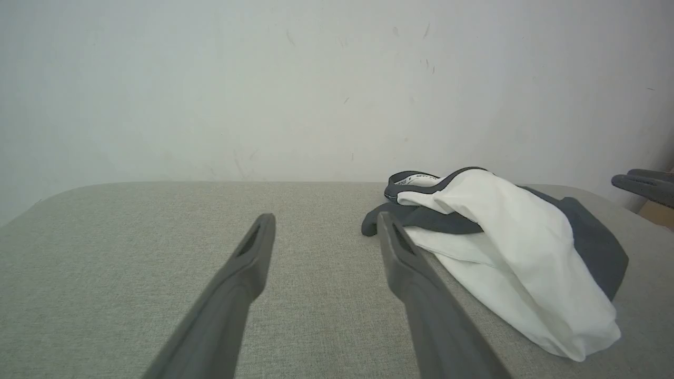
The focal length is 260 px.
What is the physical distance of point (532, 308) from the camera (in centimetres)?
21.3

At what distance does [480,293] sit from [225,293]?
0.248m

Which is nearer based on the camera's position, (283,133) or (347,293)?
(347,293)

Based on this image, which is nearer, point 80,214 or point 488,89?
point 80,214

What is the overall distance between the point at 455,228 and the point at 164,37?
560mm

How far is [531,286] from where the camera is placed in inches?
8.01

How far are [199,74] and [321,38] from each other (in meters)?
0.243

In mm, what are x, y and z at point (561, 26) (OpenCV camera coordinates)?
(494, -345, 527)

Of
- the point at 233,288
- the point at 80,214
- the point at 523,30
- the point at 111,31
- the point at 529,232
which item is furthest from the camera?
the point at 523,30

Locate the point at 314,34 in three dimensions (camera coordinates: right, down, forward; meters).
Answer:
(-0.035, -0.282, 0.482)

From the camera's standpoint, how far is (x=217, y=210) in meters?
0.353

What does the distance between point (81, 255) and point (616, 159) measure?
1.240 metres

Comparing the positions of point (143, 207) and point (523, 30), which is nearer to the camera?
point (143, 207)

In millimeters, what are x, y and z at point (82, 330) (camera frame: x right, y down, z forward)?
(-198, 115, 196)

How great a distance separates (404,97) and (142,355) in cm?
57.5

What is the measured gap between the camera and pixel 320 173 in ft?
2.076

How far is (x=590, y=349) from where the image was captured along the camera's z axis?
18.5 centimetres

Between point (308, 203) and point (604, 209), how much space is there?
557 mm

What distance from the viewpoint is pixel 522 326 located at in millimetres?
211

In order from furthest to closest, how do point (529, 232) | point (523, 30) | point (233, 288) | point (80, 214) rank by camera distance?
point (523, 30) > point (80, 214) > point (529, 232) > point (233, 288)

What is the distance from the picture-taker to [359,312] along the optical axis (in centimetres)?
22.5

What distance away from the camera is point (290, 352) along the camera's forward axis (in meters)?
0.194

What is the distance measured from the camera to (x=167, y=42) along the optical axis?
456mm
